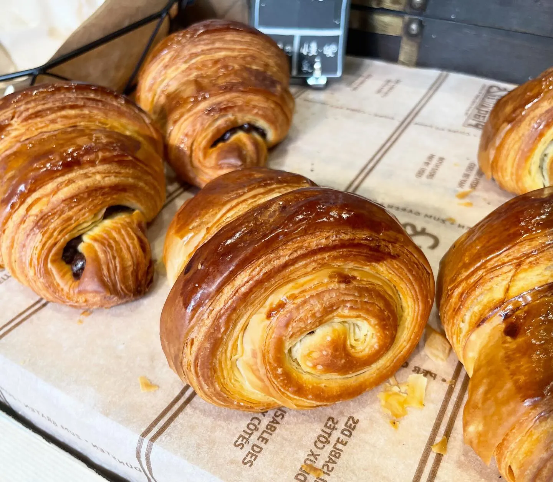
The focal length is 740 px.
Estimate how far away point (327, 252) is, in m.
0.24
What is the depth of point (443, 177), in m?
0.37
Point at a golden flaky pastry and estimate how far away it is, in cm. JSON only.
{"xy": [291, 294], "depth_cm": 24.3}
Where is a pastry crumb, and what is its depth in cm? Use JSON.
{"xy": [403, 396], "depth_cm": 26.9}
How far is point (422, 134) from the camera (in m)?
0.40
